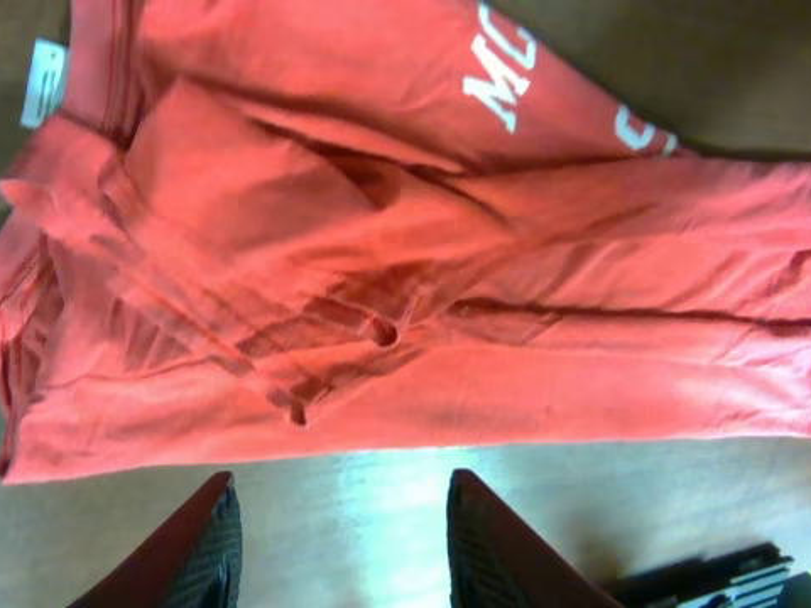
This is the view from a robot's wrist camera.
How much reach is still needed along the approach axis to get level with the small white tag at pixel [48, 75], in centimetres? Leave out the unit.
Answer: 16.2
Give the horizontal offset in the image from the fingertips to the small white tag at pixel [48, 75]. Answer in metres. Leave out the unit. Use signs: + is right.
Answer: -0.118
